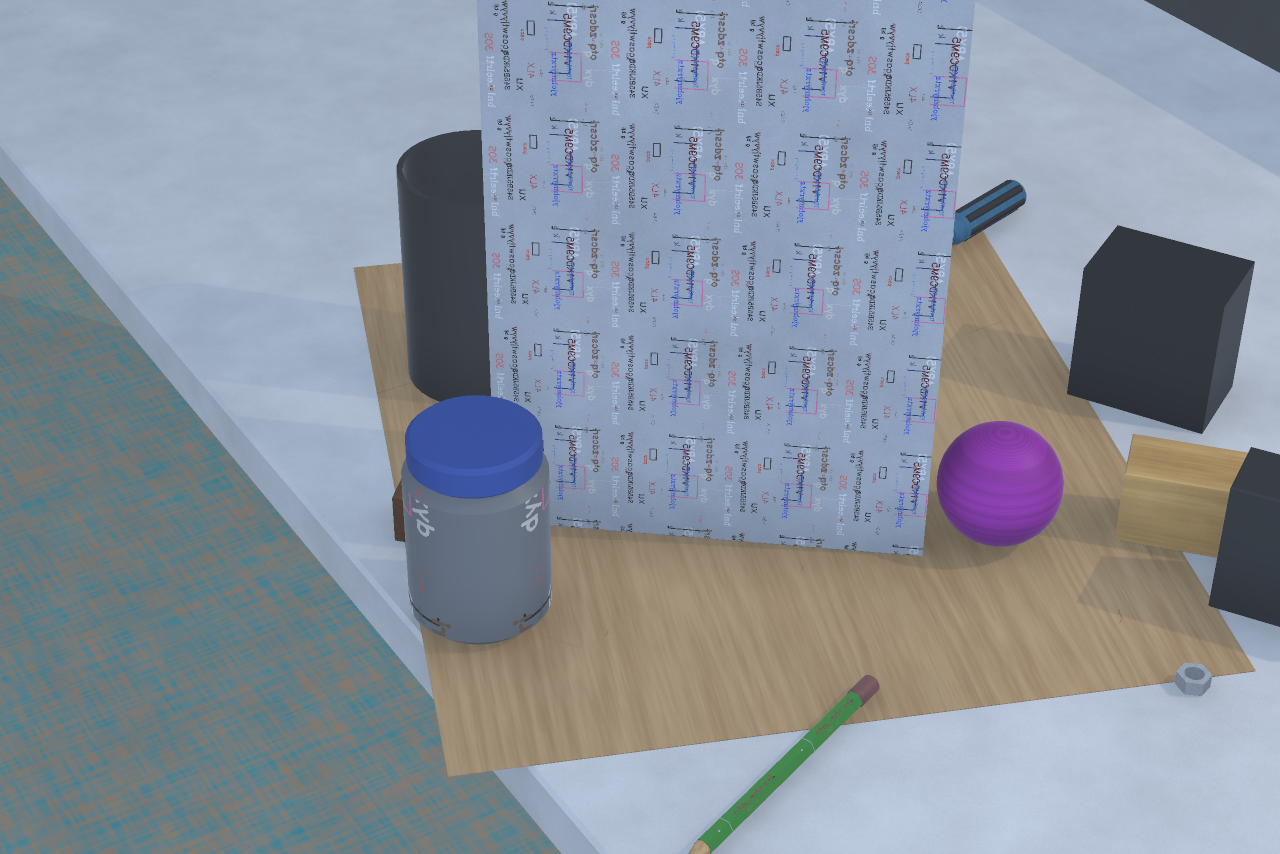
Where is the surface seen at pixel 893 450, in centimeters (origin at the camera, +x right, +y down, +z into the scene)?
(11.1, 1.0, 103.2)

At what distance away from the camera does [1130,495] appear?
1.06 metres

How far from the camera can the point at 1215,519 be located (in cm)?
105.3

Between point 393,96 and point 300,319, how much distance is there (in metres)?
0.25

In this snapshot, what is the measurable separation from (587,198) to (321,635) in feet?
4.12

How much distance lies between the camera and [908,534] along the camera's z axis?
1.06m

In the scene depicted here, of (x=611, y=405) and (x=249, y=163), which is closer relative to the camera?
(x=611, y=405)

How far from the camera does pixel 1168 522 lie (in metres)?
1.06

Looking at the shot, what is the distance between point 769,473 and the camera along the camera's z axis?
1048 mm

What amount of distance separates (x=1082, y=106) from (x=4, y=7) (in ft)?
2.27

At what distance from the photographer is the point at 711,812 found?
931 millimetres

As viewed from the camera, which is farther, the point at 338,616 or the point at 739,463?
the point at 338,616

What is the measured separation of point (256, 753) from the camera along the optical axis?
2.04 metres

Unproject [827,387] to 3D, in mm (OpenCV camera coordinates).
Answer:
(81, -17, 1018)

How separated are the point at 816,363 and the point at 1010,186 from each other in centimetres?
34.3

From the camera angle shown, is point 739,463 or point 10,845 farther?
point 10,845

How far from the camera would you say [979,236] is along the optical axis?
129.8 centimetres
